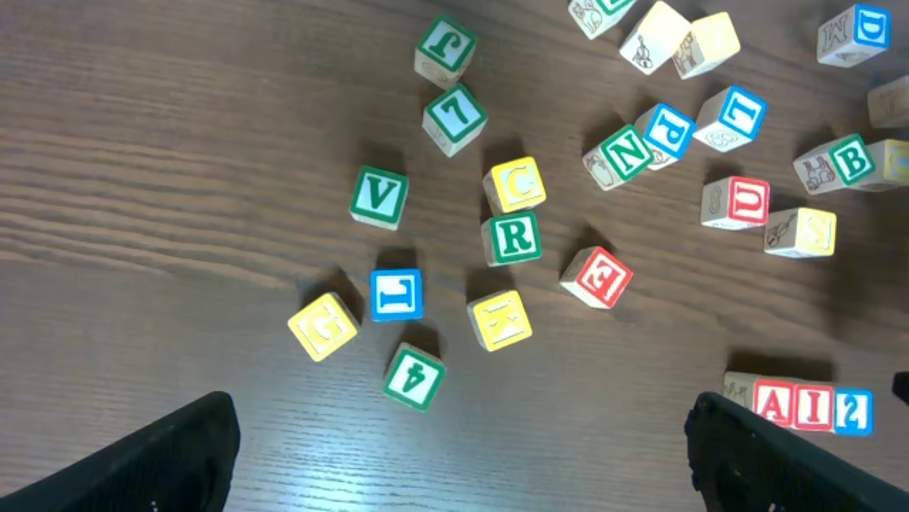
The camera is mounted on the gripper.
**Left or right of the gripper: the cube at (323, 326)?**
left

**What is the remaining forward travel for the fingers to reach the cube at (323, 326) in inches? No need to be exact. Number only.**
6

